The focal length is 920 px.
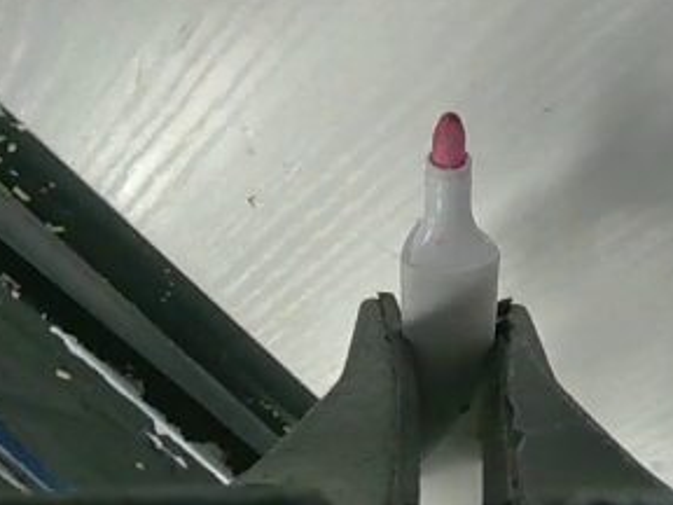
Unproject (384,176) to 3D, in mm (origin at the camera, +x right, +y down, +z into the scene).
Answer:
(9, -14, 173)

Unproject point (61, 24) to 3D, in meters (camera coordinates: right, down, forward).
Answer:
(-0.054, -0.046, 0.189)

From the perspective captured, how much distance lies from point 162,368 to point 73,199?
50 mm

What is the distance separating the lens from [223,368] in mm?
254

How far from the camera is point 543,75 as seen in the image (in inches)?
5.73

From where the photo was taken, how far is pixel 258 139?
18.2 cm

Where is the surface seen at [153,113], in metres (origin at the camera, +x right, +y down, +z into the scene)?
(-0.037, -0.028, 0.191)

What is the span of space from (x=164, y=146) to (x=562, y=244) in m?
0.085

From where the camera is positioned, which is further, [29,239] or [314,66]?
[29,239]

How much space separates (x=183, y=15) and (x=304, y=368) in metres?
0.084

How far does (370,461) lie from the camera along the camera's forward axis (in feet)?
0.277

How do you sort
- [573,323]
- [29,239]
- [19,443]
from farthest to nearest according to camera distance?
[19,443] > [29,239] > [573,323]

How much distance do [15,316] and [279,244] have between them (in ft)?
0.301

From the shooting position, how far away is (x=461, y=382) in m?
0.106

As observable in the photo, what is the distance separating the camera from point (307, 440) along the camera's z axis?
9.1cm

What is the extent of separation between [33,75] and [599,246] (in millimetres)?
124

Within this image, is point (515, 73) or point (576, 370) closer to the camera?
point (515, 73)

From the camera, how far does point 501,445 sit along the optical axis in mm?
90

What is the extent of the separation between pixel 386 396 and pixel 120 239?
0.155 m

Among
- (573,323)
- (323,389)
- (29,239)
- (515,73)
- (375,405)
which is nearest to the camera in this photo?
(375,405)

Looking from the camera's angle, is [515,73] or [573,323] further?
[573,323]

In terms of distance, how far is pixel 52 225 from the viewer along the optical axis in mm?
252

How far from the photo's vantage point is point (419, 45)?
0.153m
